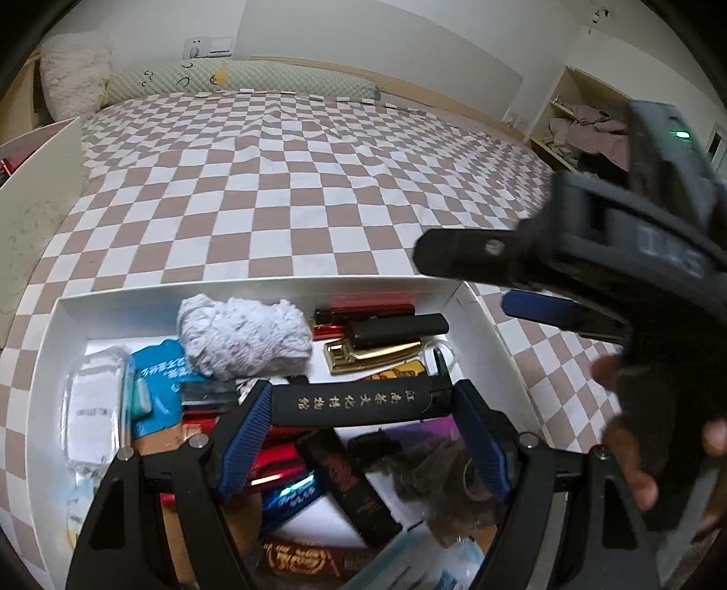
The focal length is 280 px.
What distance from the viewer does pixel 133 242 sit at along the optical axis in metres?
0.202

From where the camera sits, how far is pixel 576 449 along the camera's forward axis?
0.193 meters

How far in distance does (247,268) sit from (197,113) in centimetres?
51.5

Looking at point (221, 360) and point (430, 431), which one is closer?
point (221, 360)

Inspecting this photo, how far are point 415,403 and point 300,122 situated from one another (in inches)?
22.10

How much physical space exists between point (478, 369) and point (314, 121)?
1.804ft

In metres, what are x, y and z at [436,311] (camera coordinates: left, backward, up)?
(-0.064, -0.233, 0.001)

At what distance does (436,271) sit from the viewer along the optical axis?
0.325ft

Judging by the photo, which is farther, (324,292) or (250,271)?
(250,271)

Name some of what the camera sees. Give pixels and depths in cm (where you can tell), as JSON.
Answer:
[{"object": "white box", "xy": [254, 291], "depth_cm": 16.3}, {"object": "long green pillow", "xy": [235, 81]}, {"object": "wooden shelf", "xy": [589, 89]}, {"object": "black lighter", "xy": [344, 406], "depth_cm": 10.5}, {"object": "grey fluffy cloth", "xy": [246, 335], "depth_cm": 14.3}, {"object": "gold lighter", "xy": [378, 354], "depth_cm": 19.3}]

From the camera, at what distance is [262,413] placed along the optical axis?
98mm

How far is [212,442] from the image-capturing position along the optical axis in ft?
0.232

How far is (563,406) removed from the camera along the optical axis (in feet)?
0.729

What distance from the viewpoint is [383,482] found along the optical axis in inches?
5.46

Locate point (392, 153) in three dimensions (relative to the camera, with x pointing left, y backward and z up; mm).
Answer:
(-59, -461, 296)

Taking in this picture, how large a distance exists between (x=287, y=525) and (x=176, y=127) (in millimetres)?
620

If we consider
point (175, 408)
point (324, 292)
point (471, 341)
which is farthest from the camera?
point (471, 341)

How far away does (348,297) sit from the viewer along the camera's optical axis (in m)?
0.195
